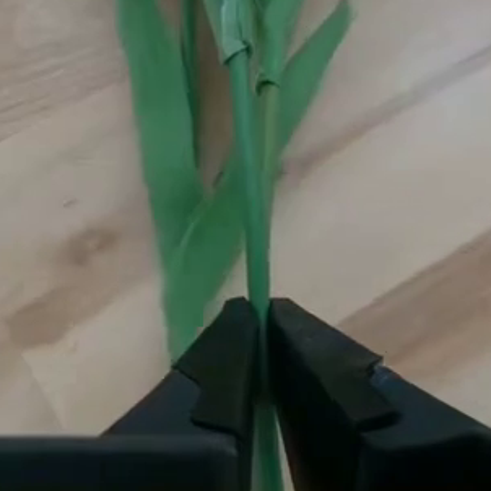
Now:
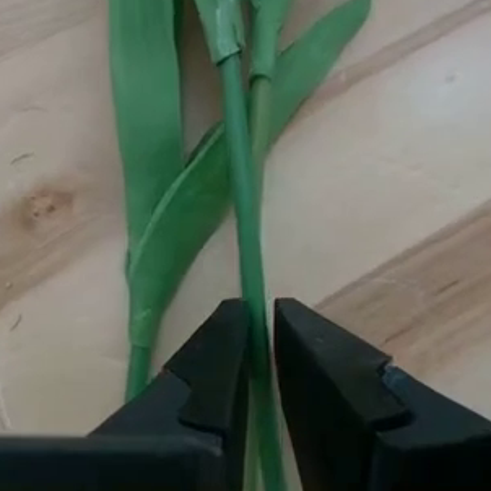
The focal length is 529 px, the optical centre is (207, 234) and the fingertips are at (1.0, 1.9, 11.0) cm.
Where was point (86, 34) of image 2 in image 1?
[120, 92]
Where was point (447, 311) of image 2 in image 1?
[442, 333]
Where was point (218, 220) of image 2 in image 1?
[237, 252]
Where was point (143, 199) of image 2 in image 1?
[172, 236]
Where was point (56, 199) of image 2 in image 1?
[102, 239]
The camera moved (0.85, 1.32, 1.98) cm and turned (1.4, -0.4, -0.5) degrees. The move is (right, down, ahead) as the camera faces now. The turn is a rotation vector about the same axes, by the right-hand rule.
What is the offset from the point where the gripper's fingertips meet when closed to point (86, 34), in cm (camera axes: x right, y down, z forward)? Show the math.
Same point in image 1: (120, 92)
Lens distortion: small
With the camera's turn undone = (120, 92) rotated by (-1.4, 0.4, 0.5) degrees = (125, 105)
Disparity in y = 105 - 34 = 71 px
Pixels from centre = 105 - 234 = -129 px
Depth = (focal length × move down - pixels from centre × move ahead) / disparity = (529 × 1.32 - (-129) × 1.98) / 71 = (698.28 - (-255.42)) / 71 = 953.7 / 71 = 13.4 cm
Right of the camera = (x - centre x) × depth / focal length = (86 - 207) × 13.4 / 529 = -3.1 cm
Down from the camera = (y - centre y) × depth / focal length = (34 - 234) × 13.4 / 529 = -5.1 cm
Offset = (right, down, depth) - fingertips = (-3.1, -5.1, 13.4) - (1.0, 1.9, 11.0) = (-4.1, -7.0, 2.4) cm
If I closed now, would that point be between the fingertips? no
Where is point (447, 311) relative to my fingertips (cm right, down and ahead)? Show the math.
Same point in image 1: (442, 333)
Lens distortion: small
With the camera's turn undone = (442, 333) rotated by (-1.4, 0.4, 0.5) degrees = (447, 349)
Disparity in y = 349 - 311 = 38 px
Pixels from centre = 349 - 234 = 115 px
Depth = (focal length × move down - pixels from centre × move ahead) / disparity = (529 × 1.32 - 115 × 1.98) / 38 = (698.28 - 227.7) / 38 = 470.58 / 38 = 12.4 cm
Right of the camera = (x - centre x) × depth / focal length = (447 - 207) × 12.4 / 529 = 5.6 cm
Down from the camera = (y - centre y) × depth / focal length = (311 - 234) × 12.4 / 529 = 1.8 cm
Offset = (right, down, depth) - fingertips = (5.6, 1.8, 12.4) - (1.0, 1.9, 11.0) = (4.6, -0.1, 1.4) cm
If I closed now, would that point be between the fingertips? maybe
